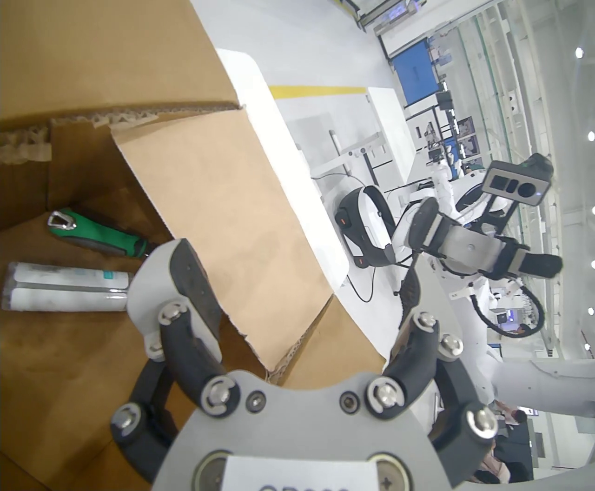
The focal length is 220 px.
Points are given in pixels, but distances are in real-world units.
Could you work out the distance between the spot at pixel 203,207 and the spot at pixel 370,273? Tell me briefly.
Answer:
Estimated: 90.4in.
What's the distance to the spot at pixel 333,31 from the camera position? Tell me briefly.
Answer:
Around 113.9in.
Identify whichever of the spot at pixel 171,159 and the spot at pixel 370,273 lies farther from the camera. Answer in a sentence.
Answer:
It would be the spot at pixel 370,273.
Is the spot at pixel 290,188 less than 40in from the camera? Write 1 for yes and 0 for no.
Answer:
1
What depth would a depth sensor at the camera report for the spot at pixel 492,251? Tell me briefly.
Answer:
Depth: 9.2in.
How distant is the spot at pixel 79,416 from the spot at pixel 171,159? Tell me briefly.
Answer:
Just about 10.0in.
